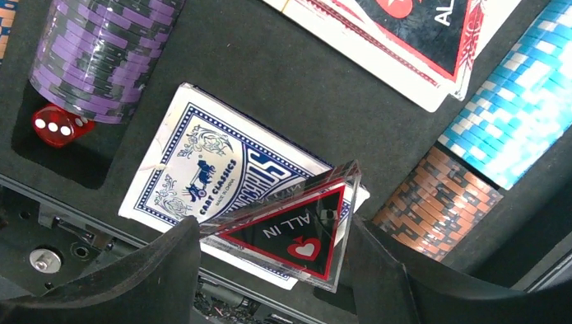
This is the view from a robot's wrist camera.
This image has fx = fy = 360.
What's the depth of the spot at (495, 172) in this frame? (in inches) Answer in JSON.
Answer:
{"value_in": 5.6}
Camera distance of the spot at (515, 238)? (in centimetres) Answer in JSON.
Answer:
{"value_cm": 20.1}
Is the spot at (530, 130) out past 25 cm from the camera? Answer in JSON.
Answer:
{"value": false}
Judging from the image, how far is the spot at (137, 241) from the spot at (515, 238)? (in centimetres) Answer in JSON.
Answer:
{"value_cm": 20.4}
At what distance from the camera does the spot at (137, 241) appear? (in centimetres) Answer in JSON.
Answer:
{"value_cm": 16.9}
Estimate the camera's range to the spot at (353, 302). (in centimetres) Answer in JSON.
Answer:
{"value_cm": 9.3}
